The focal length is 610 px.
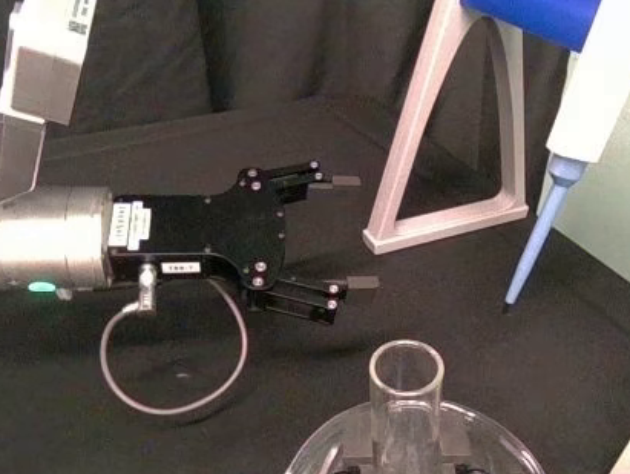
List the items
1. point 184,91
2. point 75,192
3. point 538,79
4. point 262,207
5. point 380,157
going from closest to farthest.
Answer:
point 75,192
point 262,207
point 380,157
point 184,91
point 538,79

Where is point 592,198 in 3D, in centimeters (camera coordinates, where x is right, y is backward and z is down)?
(41.8, -88.1, -5.8)

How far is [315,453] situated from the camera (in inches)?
8.10

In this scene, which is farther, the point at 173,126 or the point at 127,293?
the point at 173,126

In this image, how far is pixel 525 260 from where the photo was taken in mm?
357

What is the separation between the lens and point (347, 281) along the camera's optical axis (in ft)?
1.149

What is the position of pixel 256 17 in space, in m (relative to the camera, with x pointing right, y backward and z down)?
(-0.071, -0.749, -0.269)

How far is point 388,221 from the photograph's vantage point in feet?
1.726

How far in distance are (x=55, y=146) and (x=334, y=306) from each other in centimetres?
50.4

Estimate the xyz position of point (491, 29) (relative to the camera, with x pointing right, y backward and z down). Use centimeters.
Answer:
(13.8, -46.5, -16.2)

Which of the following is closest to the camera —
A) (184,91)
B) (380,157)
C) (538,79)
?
(380,157)

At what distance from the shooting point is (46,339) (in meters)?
0.449

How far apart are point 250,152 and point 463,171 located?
0.242 m

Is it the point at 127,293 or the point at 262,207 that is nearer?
the point at 262,207

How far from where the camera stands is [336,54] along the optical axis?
2.653ft

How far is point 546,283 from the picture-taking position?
0.493m

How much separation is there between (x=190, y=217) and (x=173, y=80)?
17.25 inches

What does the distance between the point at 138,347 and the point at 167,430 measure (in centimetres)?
8.0

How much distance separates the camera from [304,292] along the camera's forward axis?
34.7 cm

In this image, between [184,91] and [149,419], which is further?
[184,91]

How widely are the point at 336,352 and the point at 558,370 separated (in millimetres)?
158

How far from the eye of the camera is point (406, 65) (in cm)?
83.0

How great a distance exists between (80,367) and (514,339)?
1.020ft
